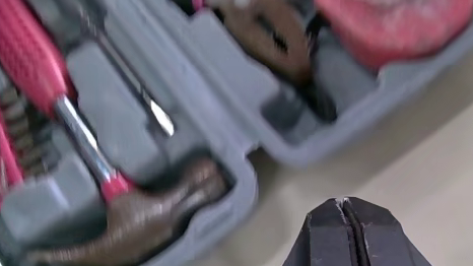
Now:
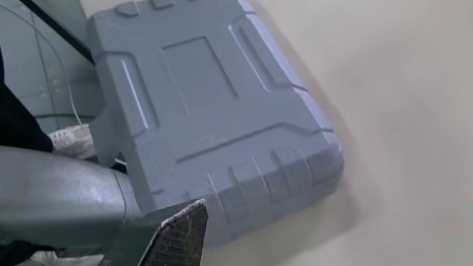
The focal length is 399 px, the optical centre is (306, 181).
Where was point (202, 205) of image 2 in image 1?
on the gripper
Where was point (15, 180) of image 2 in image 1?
out of view
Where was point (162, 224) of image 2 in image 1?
on the gripper
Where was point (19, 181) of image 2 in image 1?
out of view
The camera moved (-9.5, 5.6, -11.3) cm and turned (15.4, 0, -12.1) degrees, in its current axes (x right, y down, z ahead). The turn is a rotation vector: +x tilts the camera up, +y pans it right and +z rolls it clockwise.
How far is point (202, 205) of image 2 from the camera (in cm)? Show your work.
Same point in image 1: it moves with the camera, so can't triangulate
Depth ≈ 10.0 cm
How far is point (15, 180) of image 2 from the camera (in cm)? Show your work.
Same point in image 1: out of view, so can't triangulate
Depth ≈ 35.0 cm
